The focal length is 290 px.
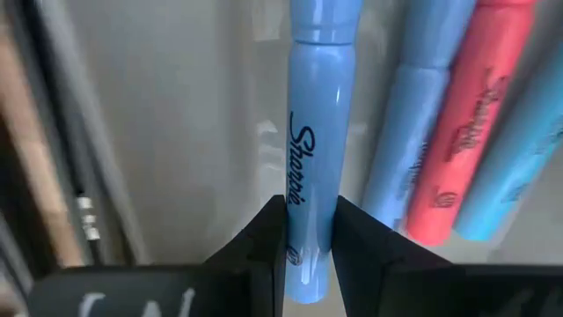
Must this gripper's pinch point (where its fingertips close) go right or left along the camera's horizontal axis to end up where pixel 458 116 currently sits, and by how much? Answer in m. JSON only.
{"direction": "right", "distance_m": 0.050}

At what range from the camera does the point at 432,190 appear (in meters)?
0.111

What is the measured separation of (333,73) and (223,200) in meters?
0.101

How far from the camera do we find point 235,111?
0.397 feet

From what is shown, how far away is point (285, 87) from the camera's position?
0.111 metres

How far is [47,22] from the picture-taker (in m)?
0.103

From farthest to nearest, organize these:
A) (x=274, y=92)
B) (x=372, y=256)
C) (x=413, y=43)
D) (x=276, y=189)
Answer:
1. (x=276, y=189)
2. (x=274, y=92)
3. (x=413, y=43)
4. (x=372, y=256)

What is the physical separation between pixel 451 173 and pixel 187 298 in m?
0.103

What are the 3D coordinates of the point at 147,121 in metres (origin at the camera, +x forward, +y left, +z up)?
(0.129, 0.062, 0.018)

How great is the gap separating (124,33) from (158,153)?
5.4 cm

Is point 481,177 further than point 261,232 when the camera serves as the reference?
Yes

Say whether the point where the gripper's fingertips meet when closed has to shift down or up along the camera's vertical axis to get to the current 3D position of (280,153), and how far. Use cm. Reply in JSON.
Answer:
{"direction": "up", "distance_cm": 2.2}

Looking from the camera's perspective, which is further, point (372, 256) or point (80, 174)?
point (80, 174)

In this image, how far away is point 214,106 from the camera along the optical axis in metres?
0.121

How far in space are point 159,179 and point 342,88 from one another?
113mm

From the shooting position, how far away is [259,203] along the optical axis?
0.146 meters

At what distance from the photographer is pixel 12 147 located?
0.138 m

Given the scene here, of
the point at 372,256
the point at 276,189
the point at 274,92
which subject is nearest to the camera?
the point at 372,256

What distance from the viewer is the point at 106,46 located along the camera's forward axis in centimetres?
11.2

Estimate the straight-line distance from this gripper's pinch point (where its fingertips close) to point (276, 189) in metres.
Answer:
0.033

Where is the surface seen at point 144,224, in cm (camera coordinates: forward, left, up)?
(16.5, 8.1, -3.7)

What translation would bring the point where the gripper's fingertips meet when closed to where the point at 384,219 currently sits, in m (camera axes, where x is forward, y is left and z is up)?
(0.012, -0.033, -0.006)

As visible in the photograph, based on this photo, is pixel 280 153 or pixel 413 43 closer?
pixel 413 43

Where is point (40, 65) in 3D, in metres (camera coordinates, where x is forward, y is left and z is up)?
(0.104, 0.090, 0.035)

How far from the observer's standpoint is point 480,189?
0.111 metres

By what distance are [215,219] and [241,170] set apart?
38 mm

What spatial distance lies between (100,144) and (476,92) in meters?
0.155
